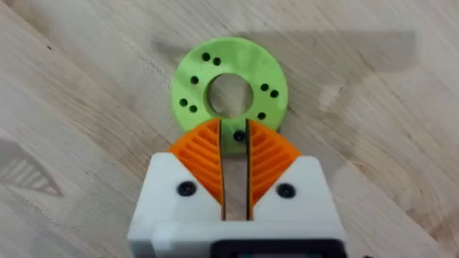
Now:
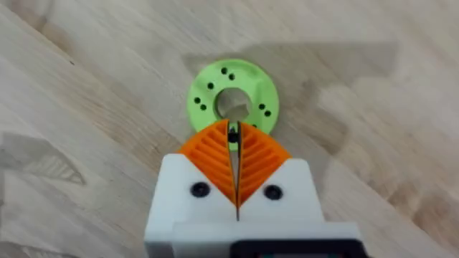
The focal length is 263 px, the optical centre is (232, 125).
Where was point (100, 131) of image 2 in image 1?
[82, 134]
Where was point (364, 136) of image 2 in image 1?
[408, 156]
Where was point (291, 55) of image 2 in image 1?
[326, 51]
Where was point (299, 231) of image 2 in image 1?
on the gripper
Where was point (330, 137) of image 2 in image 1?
[365, 156]
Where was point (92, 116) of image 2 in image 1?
[72, 115]
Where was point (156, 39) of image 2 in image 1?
[157, 22]
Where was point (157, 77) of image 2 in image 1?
[156, 70]
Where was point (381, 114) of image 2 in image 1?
[432, 130]
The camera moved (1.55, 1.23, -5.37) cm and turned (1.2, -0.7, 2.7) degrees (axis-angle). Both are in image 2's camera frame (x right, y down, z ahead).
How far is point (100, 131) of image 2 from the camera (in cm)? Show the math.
Match in image 1: (82, 134)
Lens distortion: small
With the camera's turn undone = (82, 134) rotated by (-1.2, 0.7, -2.7) degrees = (87, 146)
Disparity in y = 146 - 131 = 15 px
Pixels from centre = 146 - 125 = 21 px
Depth = (focal length × move down - pixels from centre × move ahead) / disparity = (263 × 1.23 - 21 × (-5.37)) / 15 = (323.49 - (-112.77)) / 15 = 436.26 / 15 = 29.1 cm
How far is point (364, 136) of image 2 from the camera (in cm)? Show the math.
Match in image 1: (408, 156)
Lens distortion: small
With the camera's turn undone = (408, 156) rotated by (-1.2, 0.7, -2.7) degrees = (415, 153)
Disparity in x = 415 - 364 = 51 px
Pixels from centre = 415 - 232 = 183 px
Depth = (focal length × move right - pixels from centre × move ahead) / disparity = (263 × 1.55 - 183 × (-5.37)) / 51 = (407.65 - (-982.71)) / 51 = 1390.36 / 51 = 27.3 cm
